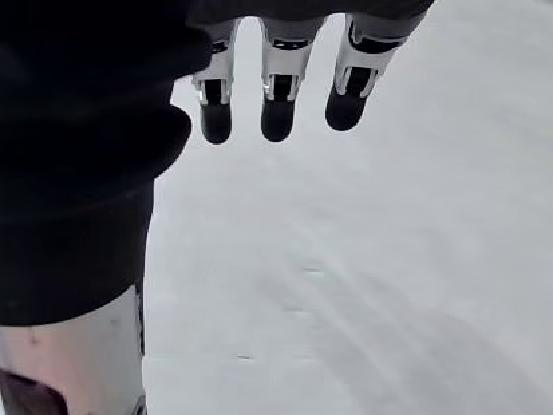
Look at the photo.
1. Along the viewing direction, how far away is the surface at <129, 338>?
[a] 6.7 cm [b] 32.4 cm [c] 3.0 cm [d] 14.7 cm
a
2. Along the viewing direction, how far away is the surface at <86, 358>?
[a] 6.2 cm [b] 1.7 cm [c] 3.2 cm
a
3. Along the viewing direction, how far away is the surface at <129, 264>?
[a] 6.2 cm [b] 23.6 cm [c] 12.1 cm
a
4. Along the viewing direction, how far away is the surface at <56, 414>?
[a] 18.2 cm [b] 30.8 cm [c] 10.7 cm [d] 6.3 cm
d
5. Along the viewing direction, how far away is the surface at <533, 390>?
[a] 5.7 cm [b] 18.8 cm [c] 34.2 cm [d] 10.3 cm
b
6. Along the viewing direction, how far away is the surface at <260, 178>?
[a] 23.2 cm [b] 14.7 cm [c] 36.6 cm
a
